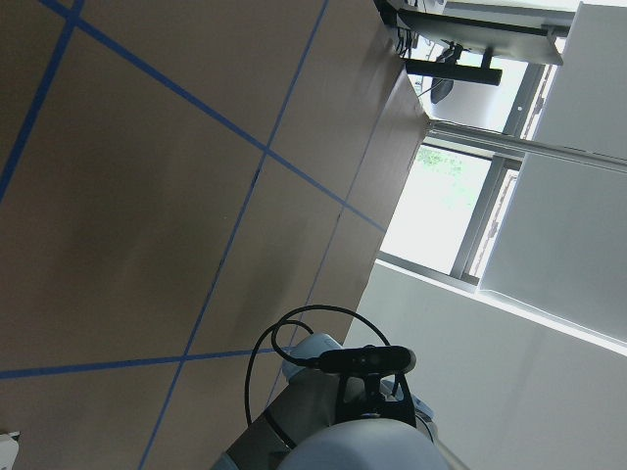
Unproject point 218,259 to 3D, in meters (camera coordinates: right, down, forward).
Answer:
(-0.172, 0.042, 0.829)

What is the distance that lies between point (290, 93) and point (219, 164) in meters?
0.211

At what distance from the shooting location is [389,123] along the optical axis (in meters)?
1.309

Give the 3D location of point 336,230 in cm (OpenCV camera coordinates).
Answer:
(6.3, -1.7, 123.9)

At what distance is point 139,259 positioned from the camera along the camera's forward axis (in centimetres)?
66.4

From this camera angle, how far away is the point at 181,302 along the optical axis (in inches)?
30.70

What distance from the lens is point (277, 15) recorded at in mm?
741

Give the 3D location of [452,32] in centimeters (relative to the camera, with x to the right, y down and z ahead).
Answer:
(33.4, -49.2, 109.4)

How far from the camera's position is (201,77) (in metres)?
0.646

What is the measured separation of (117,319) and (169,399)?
0.260 m

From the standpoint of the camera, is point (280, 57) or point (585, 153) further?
point (585, 153)

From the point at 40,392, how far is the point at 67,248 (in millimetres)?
200

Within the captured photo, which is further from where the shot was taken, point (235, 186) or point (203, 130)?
point (235, 186)

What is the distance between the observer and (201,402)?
3.110 feet

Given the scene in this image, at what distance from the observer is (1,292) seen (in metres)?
0.501

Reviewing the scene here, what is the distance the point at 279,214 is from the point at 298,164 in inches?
4.49

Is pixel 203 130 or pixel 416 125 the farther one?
pixel 416 125

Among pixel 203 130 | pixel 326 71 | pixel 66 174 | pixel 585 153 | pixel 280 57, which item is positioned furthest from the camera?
pixel 585 153

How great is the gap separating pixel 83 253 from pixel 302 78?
50.6cm

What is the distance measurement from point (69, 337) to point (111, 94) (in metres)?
0.319

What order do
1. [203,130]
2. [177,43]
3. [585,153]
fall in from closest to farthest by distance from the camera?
[177,43] < [203,130] < [585,153]

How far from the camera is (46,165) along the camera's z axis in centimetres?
49.6

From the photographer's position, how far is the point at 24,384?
56.7 cm
